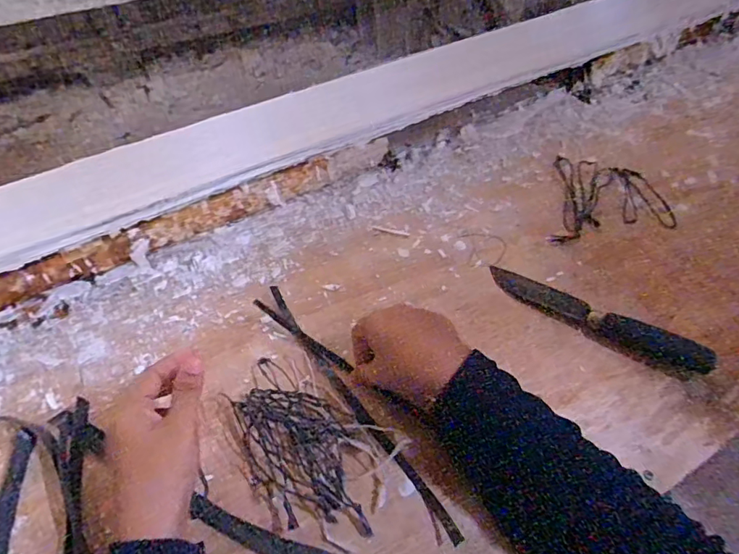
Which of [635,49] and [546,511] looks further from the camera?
[635,49]

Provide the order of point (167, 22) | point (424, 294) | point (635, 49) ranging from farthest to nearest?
1. point (167, 22)
2. point (635, 49)
3. point (424, 294)

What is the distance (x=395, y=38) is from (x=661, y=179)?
6.133 ft

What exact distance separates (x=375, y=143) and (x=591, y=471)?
0.412 m

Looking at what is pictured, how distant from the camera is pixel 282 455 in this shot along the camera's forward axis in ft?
1.320

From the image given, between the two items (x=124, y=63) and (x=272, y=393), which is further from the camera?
(x=124, y=63)

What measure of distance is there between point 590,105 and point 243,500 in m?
0.673

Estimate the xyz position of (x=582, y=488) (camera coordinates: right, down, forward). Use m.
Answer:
(0.157, 0.156, 0.366)

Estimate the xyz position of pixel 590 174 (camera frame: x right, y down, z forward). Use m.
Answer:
(0.273, -0.126, 0.619)

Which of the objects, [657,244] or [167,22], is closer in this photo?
[657,244]

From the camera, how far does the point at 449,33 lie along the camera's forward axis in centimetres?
205.2

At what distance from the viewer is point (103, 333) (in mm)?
487

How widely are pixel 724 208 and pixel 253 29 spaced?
81.10 inches

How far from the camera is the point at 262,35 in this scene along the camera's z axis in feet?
7.153

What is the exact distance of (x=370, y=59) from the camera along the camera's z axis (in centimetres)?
231.4

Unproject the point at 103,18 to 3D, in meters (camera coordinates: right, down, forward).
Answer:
(-0.995, -0.970, 1.937)

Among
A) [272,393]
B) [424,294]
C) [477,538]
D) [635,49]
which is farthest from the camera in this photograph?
[635,49]

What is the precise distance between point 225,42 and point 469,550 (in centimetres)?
224.7

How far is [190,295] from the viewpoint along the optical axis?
515 mm

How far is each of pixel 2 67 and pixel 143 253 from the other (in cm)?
182.0

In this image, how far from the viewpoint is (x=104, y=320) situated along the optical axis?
0.496 meters

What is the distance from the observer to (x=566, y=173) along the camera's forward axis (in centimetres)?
62.7

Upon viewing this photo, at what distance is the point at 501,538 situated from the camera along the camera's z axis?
1.217 ft
